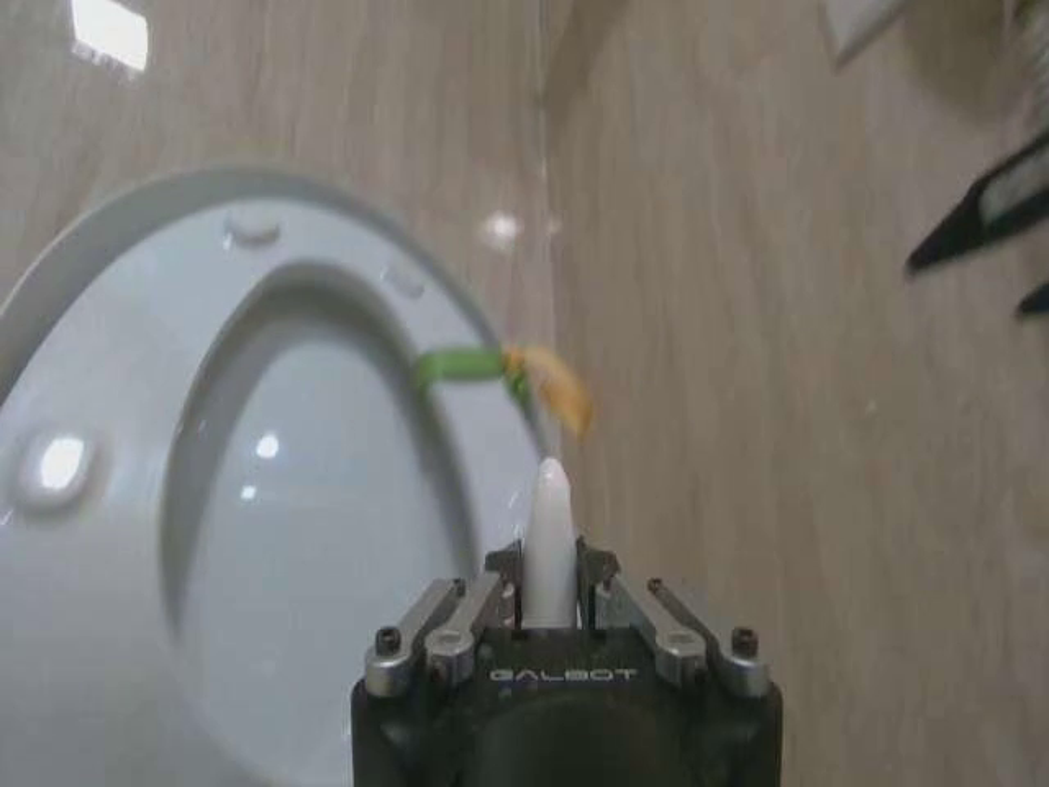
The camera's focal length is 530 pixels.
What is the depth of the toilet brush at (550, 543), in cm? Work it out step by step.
True size ≈ 1.8 cm
Edge pixels: (525, 543), (574, 544)
Size in pixels = √((574 - 525)² + (544 - 543)²) = 49 px
Distance = focal length · true size / size in pixels = 530 · 1.8 / 49 = 19.5 cm
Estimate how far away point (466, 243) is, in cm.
96.1
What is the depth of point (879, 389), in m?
0.54
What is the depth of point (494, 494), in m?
0.42
